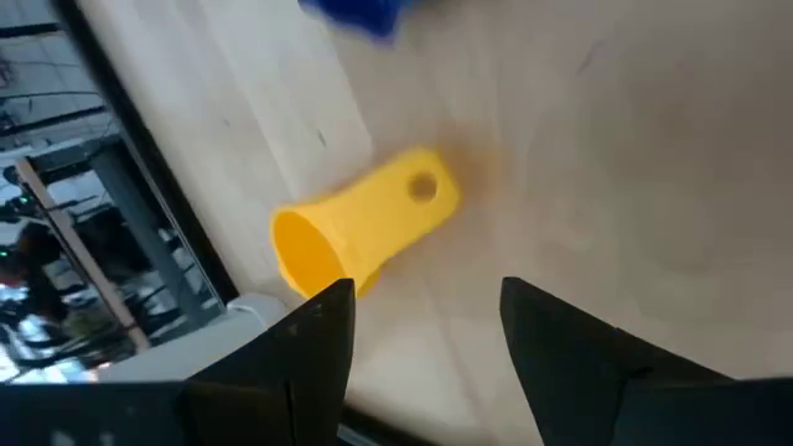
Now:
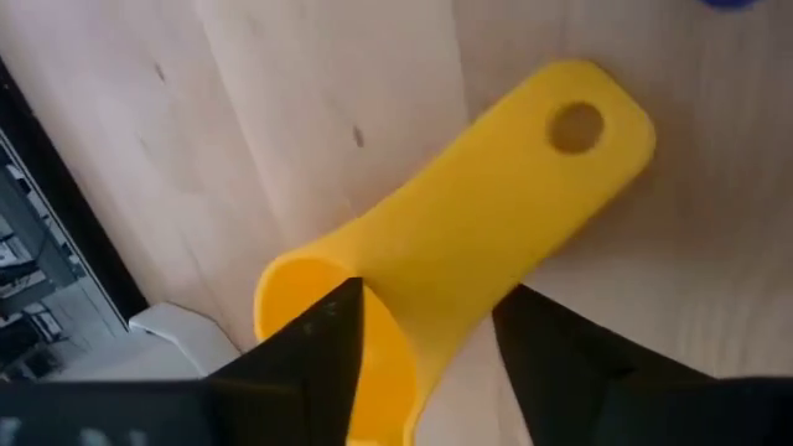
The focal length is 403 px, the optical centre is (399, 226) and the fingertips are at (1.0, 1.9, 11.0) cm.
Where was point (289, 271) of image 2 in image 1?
[288, 220]
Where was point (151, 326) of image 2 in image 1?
[239, 303]
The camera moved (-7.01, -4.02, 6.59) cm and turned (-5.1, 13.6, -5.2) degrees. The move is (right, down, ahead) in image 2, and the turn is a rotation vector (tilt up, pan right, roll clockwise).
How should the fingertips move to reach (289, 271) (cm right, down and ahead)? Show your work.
In image 1: (288, 220)
Lens distortion: small
With the camera's turn undone = (288, 220) rotated by (5.1, -13.6, 5.2) degrees = (177, 166)
Parallax in x = 177 - 289 = -112 px
Pixels from centre = 177 - 399 = -222 px
Depth = (focal length · move right - pixels from centre · move ahead) / parallax = (403 · (-7.01) - (-222) · 6.59) / (-112) = (-2825.03 - (-1462.98)) / (-112) = -1362.05 / (-112) = 12.2 cm
Right of the camera = (x - centre x) · depth / focal length = (289 - 399) · 12.2 / 403 = -3.3 cm
Down from the camera = (y - centre y) · depth / focal length = (271 - 226) · 12.2 / 403 = 1.4 cm
Offset = (right, down, depth) - fingertips = (-3.3, 1.4, 12.2) - (1.0, 1.9, 11.0) = (-4.3, -0.5, 1.2) cm
Would closing now pinch that exact spot? maybe
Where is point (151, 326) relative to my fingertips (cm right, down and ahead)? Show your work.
In image 1: (239, 303)
Lens distortion: small
With the camera's turn undone = (239, 303) rotated by (5.1, -13.6, 5.2) degrees = (111, 253)
Parallax in y = 253 - 326 = -73 px
Pixels from centre = 253 - 226 = 27 px
Depth = (focal length · move down - pixels from centre · move ahead) / parallax = (403 · (-4.02) - 27 · 6.59) / (-73) = (-1620.06 - 177.93) / (-73) = -1797.99 / (-73) = 24.6 cm
Right of the camera ≈ -15.3 cm
Down from the camera ≈ 6.2 cm
Offset = (right, down, depth) - fingertips = (-15.3, 6.2, 24.6) - (1.0, 1.9, 11.0) = (-16.3, 4.3, 13.6) cm
Would closing now pinch that exact spot? no
